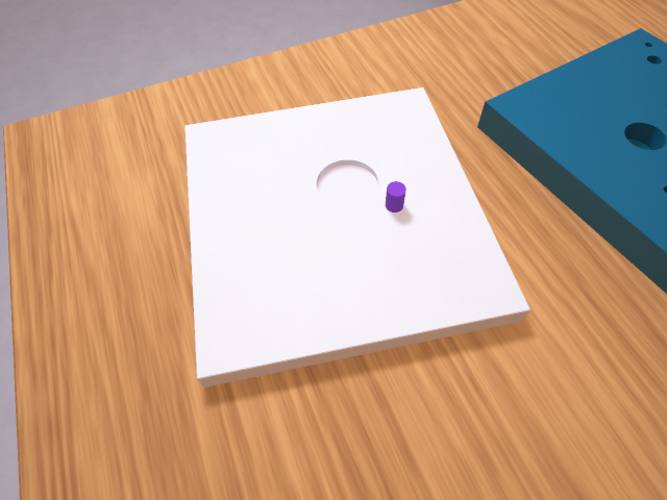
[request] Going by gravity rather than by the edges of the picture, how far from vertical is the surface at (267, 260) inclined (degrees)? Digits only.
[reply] 90
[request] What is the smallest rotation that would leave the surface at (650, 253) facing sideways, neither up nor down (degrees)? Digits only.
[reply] 0
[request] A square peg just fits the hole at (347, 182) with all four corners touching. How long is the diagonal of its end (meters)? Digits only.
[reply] 0.04
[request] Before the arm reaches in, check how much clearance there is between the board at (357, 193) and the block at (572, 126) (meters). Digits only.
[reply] 0.03
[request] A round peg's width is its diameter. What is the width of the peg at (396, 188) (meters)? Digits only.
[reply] 0.01
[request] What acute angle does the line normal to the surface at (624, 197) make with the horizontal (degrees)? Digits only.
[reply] 90
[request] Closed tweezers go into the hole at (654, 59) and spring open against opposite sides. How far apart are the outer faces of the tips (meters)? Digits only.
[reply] 0.01
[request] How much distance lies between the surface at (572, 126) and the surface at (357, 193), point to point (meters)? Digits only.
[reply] 0.15
